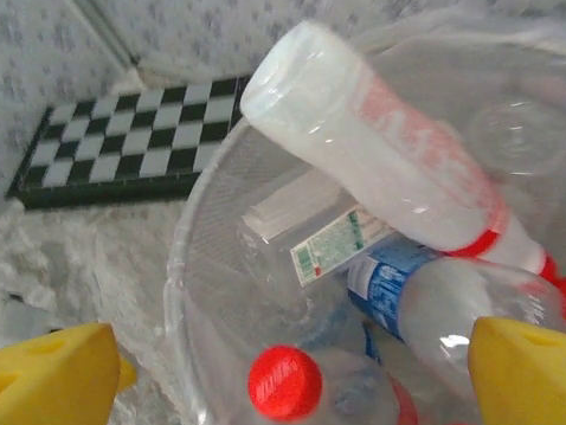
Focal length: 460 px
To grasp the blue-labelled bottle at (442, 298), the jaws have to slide right.
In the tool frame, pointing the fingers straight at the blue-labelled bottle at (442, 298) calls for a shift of 7.6 centimeters right and 8.6 centimeters down.
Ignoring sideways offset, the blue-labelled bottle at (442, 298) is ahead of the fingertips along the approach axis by 11.2 centimeters.
